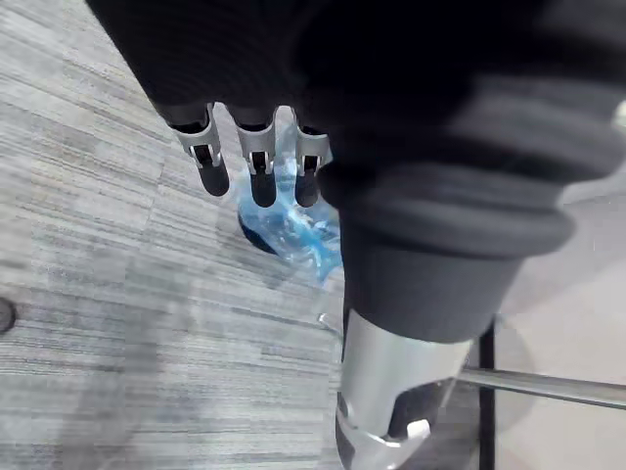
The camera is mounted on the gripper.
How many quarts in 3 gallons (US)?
12 quarts

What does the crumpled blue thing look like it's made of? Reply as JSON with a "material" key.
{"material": "thin translucent plastic"}

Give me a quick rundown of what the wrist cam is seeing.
A black and silver robotic hand fills the upper and right part of the view, with its fingers pointing down. Behind the fingers is some crumpled, translucent blue plastic over a grey streaked floor. A thin metal bar and a pale surface show at the right.

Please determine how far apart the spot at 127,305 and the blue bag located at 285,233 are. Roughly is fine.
Looks like 0.33 meters.

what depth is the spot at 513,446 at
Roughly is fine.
Looks like 0.89 meters.

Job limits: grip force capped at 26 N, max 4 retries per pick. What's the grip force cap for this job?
The grip force is capped at 26 N.

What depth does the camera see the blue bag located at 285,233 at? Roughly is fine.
Roughly 0.42 meters.

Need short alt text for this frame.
A black and silver robotic hand above a grey streaked floor with crumpled blue plastic behind its fingers.

